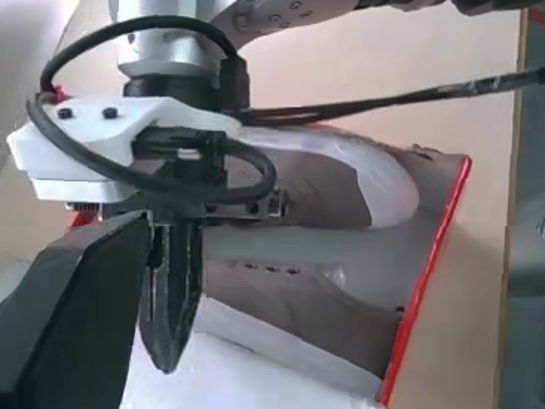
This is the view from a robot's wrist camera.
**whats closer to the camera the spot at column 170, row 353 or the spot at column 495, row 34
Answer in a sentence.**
Between the spot at column 495, row 34 and the spot at column 170, row 353, the nearer to the camera turns out to be the spot at column 170, row 353.

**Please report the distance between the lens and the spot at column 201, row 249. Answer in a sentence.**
The image puts the spot at column 201, row 249 at a depth of 0.264 metres.

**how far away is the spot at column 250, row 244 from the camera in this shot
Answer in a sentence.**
Relative to the camera, the spot at column 250, row 244 sits at a depth of 0.364 metres.

